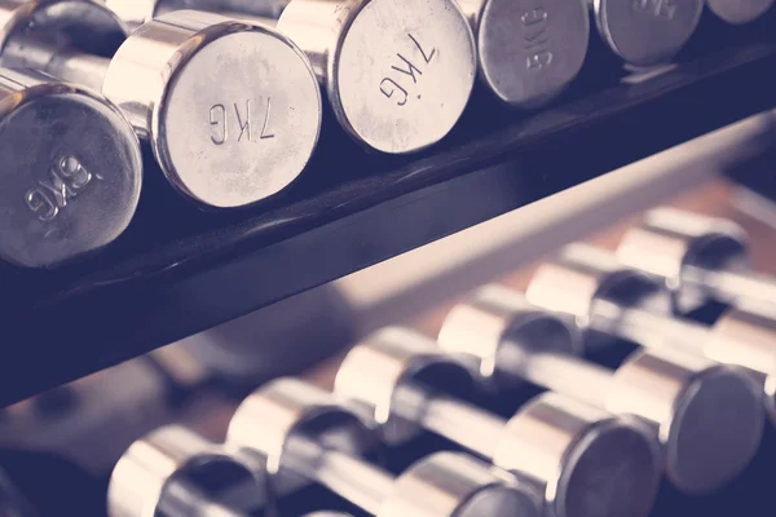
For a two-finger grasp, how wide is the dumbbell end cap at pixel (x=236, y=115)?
around 3.7 inches
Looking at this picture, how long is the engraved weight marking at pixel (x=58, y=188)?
around 1.1 inches
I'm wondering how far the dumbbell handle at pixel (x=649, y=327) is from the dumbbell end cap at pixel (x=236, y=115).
around 17.9 inches
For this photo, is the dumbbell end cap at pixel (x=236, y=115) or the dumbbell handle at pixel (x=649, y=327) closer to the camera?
the dumbbell end cap
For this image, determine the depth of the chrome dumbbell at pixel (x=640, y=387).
around 35.0 inches
